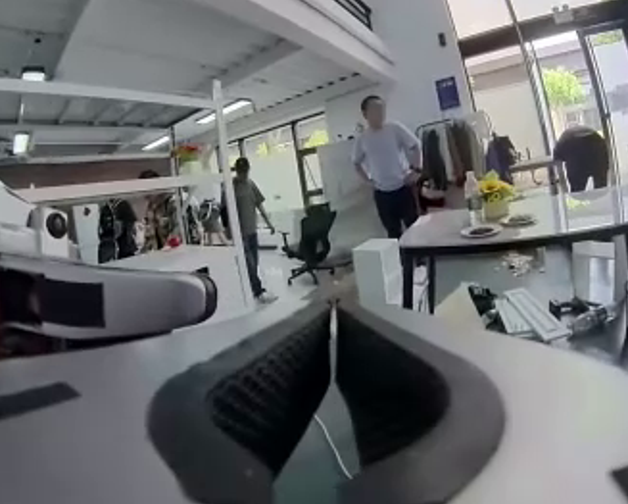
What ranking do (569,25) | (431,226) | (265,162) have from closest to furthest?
(431,226)
(569,25)
(265,162)

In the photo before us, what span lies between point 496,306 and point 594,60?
13.006 feet

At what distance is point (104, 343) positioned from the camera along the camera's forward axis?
0.119 metres

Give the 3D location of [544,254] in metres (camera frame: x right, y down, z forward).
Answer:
(2.163, 0.165, 2.367)

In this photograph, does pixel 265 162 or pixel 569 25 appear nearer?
pixel 569 25

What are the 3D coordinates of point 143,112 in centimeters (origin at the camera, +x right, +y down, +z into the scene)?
(-111.8, -81.4, 155.9)

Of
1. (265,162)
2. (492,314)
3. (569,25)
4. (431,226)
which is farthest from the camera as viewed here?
(265,162)

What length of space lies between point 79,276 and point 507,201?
145.7 cm

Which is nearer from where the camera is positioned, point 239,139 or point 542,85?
point 542,85

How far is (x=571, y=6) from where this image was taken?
2.175 m

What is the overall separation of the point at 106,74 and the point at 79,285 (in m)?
3.896

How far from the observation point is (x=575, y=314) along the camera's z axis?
57.09 inches

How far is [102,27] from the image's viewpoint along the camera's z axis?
5.656 feet

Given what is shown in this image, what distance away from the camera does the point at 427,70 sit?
3.556 metres

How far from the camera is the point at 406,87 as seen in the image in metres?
3.820

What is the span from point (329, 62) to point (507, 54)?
2783 millimetres

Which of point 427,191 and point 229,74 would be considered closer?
point 229,74

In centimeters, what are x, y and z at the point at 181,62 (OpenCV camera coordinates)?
(-163.5, -211.3, 275.8)

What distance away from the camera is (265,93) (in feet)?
14.439

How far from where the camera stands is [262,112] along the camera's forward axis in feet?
17.991

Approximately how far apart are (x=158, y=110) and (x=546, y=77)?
4.817 metres

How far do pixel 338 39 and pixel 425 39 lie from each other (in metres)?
1.908

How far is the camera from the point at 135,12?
5.459 ft
